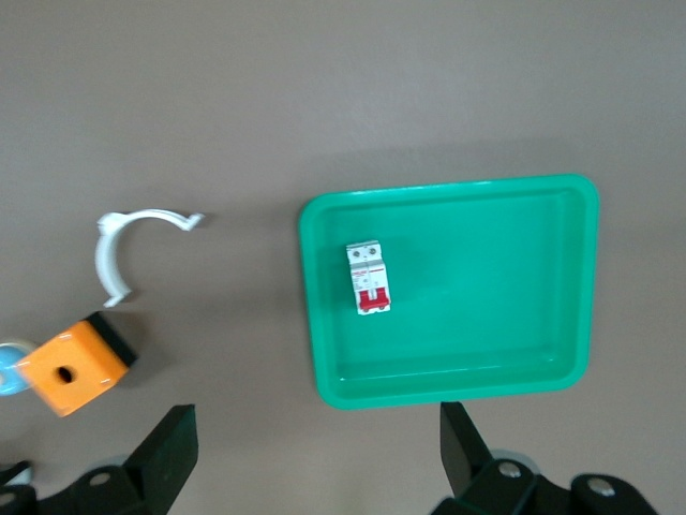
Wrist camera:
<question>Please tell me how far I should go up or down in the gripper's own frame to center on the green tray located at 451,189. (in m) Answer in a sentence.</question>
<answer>The TCP, moving up or down in the gripper frame to center on the green tray located at 451,189, needs to go 0.102 m up.</answer>
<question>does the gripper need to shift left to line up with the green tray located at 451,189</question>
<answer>no</answer>
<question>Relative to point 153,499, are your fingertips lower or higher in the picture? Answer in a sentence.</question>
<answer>The fingertips are higher in the picture.</answer>
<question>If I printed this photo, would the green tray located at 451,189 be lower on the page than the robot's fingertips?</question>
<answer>No.</answer>
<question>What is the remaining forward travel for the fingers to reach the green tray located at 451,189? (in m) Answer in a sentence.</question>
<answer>The green tray located at 451,189 lies ahead of the gripper tips, along the gripper axis, by 0.299 m.</answer>
